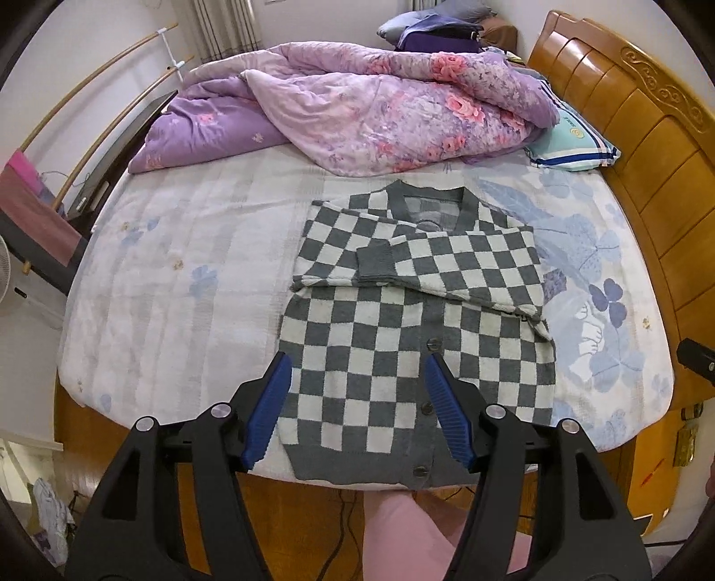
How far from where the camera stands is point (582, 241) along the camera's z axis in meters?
0.56

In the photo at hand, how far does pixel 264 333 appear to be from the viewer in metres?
0.52

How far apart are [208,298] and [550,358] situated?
756 mm

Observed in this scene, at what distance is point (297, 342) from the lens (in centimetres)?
50.5

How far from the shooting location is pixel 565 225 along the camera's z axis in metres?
0.59

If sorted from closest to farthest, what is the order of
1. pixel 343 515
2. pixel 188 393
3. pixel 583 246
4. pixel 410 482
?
pixel 410 482, pixel 188 393, pixel 583 246, pixel 343 515

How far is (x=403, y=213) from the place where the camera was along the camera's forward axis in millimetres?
623

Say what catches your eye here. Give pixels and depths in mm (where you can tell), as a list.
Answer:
- grey-and-white checkered cardigan (402, 340): 485 mm
- bed sheet (179, 268): 608 mm
- striped pillow (572, 143): 632 mm
- rumpled purple floral quilt (380, 112): 665 mm
- wooden headboard (648, 157)

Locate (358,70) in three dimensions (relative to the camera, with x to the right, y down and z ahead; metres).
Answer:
(0.001, -0.803, 0.779)

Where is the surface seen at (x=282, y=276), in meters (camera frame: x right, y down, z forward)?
(-0.162, -0.025, 0.576)

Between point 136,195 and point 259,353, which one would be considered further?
point 136,195

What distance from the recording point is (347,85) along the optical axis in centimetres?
68.8

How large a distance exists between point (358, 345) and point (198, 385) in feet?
1.16

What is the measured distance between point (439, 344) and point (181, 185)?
3.025ft

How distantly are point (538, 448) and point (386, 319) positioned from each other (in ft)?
1.46

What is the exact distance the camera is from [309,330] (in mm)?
515

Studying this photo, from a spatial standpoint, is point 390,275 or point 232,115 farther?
point 232,115

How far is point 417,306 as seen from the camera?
1.668 ft
